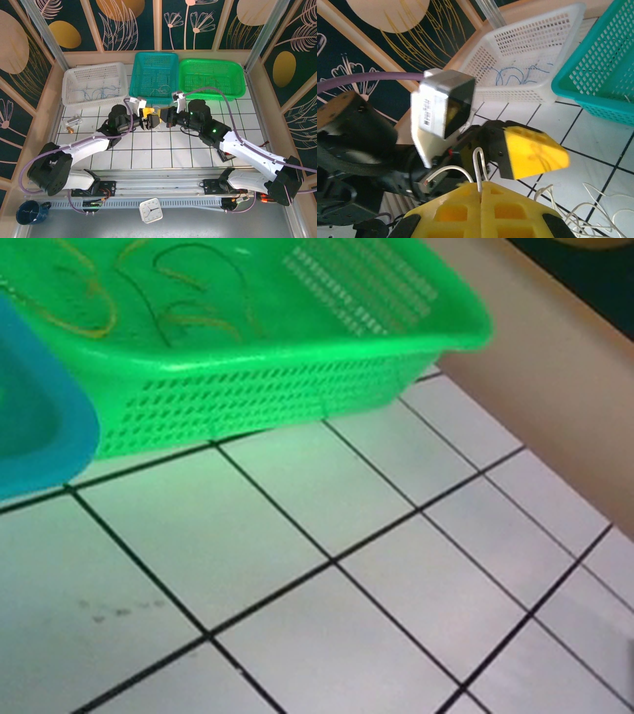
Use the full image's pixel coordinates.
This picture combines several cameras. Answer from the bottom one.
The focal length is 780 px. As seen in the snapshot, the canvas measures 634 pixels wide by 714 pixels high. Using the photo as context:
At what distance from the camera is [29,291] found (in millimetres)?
485

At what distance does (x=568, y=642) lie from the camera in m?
0.477

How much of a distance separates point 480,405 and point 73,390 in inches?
18.65

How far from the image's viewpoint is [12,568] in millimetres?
341

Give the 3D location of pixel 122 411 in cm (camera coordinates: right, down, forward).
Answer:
(-8.6, -2.8, 36.2)

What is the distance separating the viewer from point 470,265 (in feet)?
2.386

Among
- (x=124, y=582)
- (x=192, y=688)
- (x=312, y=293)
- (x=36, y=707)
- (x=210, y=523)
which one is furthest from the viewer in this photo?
(x=312, y=293)

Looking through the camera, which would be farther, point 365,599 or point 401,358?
point 401,358

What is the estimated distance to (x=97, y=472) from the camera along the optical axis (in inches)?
15.96

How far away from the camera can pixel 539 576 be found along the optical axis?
0.519 m

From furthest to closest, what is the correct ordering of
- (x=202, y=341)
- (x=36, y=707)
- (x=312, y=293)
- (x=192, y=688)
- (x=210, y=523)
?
(x=312, y=293)
(x=202, y=341)
(x=210, y=523)
(x=192, y=688)
(x=36, y=707)

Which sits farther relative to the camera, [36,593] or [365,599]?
[365,599]

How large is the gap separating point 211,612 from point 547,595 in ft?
0.805

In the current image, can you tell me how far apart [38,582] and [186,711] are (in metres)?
0.084

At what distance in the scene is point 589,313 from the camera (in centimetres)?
67.0

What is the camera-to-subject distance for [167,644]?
345 millimetres

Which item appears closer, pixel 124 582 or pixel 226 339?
pixel 124 582

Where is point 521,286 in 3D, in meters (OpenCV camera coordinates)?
(0.188, -0.174, 0.702)

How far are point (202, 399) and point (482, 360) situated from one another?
0.411 metres

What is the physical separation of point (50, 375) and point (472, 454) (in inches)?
15.42

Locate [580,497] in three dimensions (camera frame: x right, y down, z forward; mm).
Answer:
(225, 18, 640)

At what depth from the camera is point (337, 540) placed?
451 mm

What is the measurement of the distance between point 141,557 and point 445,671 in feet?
0.550
